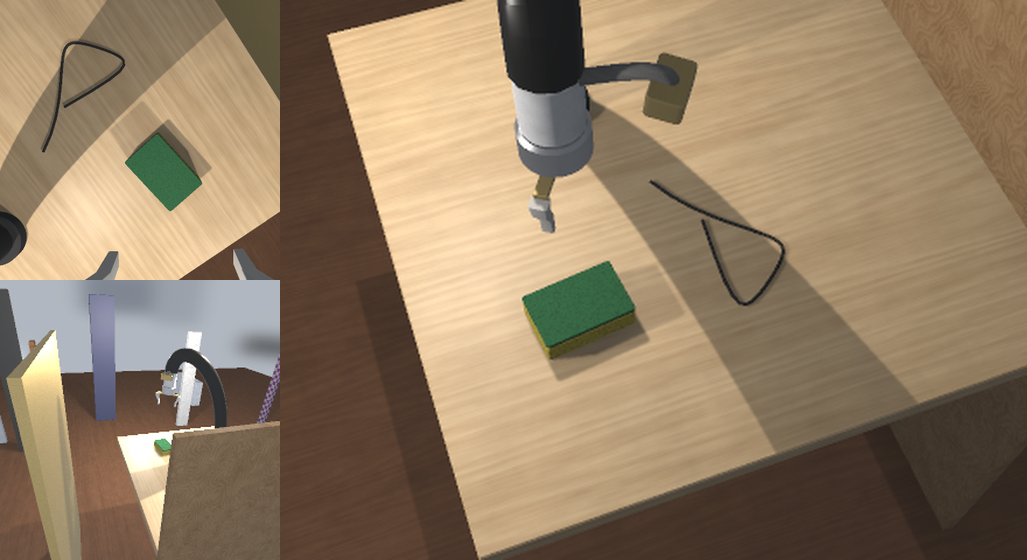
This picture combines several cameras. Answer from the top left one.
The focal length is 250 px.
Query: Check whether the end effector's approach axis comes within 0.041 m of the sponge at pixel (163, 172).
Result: Yes.
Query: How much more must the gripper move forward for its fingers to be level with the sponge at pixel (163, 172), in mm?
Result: 231
